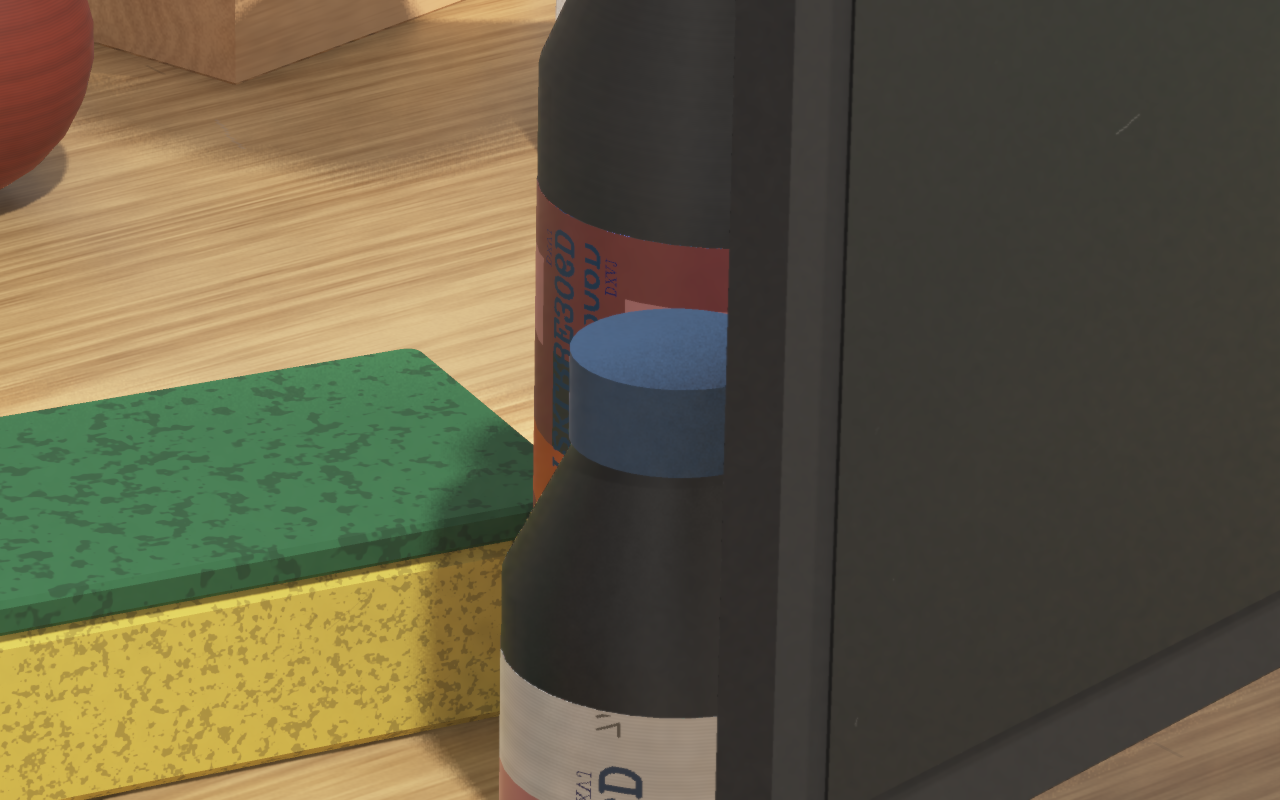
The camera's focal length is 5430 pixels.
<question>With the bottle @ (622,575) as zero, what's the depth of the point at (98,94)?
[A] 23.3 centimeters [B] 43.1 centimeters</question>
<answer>[B] 43.1 centimeters</answer>
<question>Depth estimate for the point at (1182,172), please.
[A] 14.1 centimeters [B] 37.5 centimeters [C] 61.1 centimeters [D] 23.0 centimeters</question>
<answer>[C] 61.1 centimeters</answer>
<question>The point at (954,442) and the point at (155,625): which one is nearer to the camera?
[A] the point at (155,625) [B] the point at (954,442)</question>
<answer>[B] the point at (954,442)</answer>
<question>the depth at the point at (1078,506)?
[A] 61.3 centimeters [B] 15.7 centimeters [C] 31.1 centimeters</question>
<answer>[A] 61.3 centimeters</answer>
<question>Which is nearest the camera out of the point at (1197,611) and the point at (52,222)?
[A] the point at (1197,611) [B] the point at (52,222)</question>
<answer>[A] the point at (1197,611)</answer>
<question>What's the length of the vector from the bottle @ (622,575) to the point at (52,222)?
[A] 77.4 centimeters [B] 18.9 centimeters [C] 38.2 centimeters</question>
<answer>[C] 38.2 centimeters</answer>
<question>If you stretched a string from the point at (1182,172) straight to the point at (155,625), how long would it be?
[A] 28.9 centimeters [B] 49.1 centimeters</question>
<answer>[A] 28.9 centimeters</answer>
